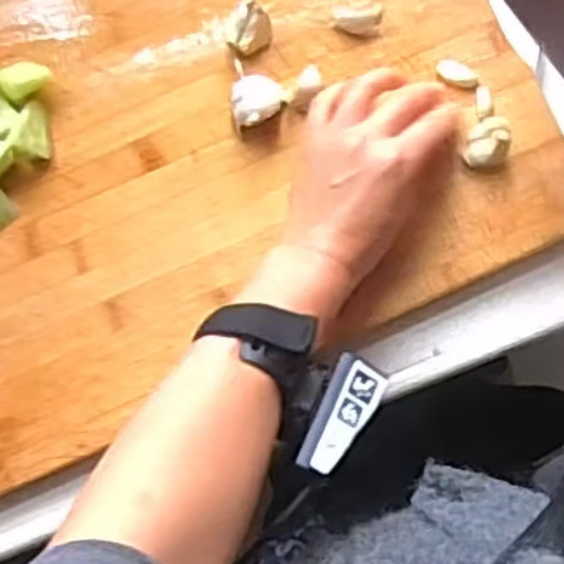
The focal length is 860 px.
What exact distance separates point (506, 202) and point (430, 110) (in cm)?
7.8

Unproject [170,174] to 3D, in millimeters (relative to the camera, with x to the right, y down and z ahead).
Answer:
(-69, -68, 545)

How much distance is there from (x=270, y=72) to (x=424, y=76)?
0.325 feet

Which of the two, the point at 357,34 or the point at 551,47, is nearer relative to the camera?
the point at 551,47

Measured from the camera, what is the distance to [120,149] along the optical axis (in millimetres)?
558

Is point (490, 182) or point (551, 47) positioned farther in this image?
point (490, 182)

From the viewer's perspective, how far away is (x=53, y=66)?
558mm

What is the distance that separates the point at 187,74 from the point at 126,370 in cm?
19.3

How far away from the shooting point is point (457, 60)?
0.535m

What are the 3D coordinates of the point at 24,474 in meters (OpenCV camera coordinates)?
(-0.155, 0.117, 0.545)

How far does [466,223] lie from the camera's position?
531mm

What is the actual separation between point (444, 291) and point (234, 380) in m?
0.180

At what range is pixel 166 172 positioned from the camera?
1.790 ft

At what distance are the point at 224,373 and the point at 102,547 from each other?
101 mm

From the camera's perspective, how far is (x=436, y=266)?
53.1cm

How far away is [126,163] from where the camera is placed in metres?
0.555

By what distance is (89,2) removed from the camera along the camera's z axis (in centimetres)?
56.1

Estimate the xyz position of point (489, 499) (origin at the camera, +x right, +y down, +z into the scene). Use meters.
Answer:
(0.111, 0.115, 0.458)

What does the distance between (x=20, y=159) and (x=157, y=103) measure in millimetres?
92

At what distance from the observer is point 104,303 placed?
553 mm

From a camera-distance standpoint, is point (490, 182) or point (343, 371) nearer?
point (343, 371)
